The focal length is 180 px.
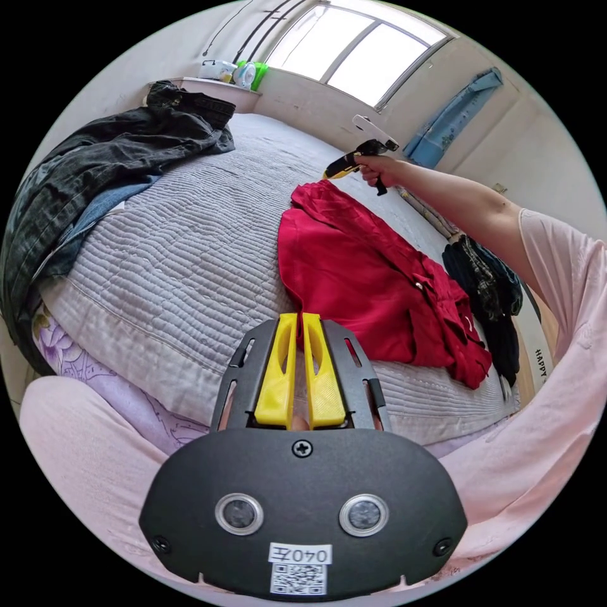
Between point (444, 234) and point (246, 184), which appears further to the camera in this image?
point (444, 234)

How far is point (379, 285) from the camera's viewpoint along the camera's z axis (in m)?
0.33

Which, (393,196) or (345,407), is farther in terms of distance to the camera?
(393,196)

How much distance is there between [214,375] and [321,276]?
19.8 centimetres

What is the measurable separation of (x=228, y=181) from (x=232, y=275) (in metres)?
0.27

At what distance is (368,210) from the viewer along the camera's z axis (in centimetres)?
56.0

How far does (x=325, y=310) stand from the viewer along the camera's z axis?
0.24 meters

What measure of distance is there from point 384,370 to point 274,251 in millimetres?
245

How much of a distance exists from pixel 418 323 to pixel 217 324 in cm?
36.6

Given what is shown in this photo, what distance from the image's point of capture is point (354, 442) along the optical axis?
46 millimetres

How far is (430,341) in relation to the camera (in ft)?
1.06

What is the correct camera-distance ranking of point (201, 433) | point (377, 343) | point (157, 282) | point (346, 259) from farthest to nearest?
point (346, 259) → point (377, 343) → point (157, 282) → point (201, 433)

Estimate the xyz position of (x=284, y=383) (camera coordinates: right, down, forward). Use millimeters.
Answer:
(-9, 32, 74)

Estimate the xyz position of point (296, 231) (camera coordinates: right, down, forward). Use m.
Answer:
(-0.015, -0.134, 0.286)

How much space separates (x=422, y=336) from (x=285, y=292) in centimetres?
28.3

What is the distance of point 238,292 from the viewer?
20.3 cm

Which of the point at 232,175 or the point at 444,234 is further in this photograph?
the point at 444,234

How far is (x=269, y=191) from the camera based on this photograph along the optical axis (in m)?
0.36

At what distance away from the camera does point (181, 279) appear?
6.85 inches

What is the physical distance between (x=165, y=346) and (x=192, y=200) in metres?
0.25

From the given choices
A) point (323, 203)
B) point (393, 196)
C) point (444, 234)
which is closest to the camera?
point (323, 203)

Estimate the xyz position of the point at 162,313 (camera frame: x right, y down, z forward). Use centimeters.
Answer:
(-14.2, 0.4, 14.4)

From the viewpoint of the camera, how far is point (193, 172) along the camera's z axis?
0.28m
